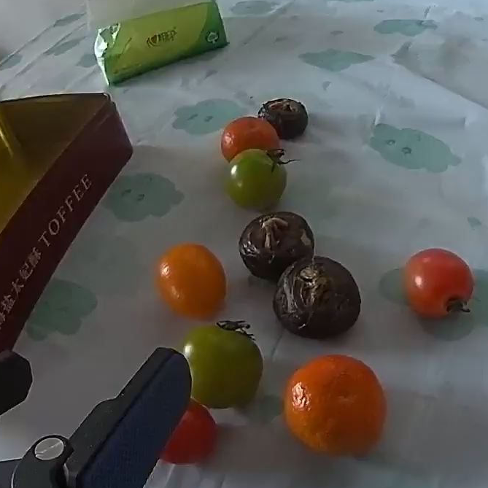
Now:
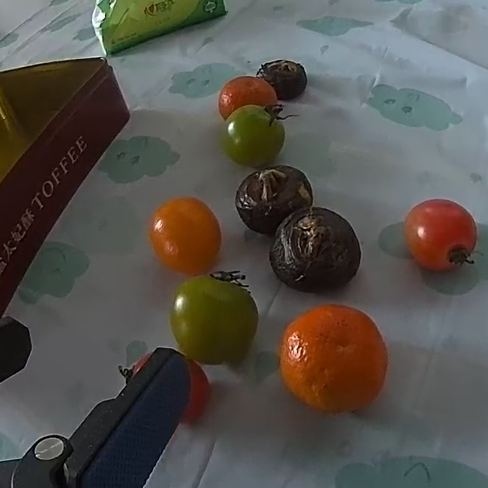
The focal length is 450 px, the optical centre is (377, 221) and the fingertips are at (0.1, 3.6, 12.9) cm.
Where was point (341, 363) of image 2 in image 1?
[342, 412]
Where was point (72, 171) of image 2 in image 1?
[77, 209]
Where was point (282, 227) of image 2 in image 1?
[285, 277]
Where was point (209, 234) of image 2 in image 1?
[214, 281]
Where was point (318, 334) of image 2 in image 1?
[321, 385]
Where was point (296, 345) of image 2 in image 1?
[300, 395]
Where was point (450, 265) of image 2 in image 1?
[447, 313]
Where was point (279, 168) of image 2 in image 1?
[282, 214]
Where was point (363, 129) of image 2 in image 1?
[364, 172]
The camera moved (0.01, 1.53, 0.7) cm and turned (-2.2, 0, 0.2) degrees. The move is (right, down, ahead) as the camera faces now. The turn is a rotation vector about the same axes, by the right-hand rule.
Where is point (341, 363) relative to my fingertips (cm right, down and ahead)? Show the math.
Match in image 1: (342, 412)
Lens distortion: too large to triangulate
Estimated depth ≈ 14.8 cm
Right of the camera = (x - centre x) × depth / focal length = (341 - 377) × 14.8 / 450 = -1.2 cm
Down from the camera = (y - centre y) × depth / focal length = (363 - 221) × 14.8 / 450 = 4.7 cm
From the fingertips = (right, down, depth) - fingertips = (-1.2, 4.7, 14.8) - (0.1, 3.6, 12.9) = (-1.3, 1.1, 1.9) cm
Is that point where the fingertips would close? no
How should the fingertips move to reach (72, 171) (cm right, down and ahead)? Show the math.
Match in image 1: (77, 209)
Lens distortion: too large to triangulate
Estimated depth ≈ 24.3 cm
Right of the camera ≈ -19.9 cm
Down from the camera ≈ -3.3 cm
From the fingertips = (right, down, depth) - fingertips = (-19.9, -3.3, 24.3) - (0.1, 3.6, 12.9) = (-20.0, -6.9, 11.4) cm
Is that point where the fingertips would close? no
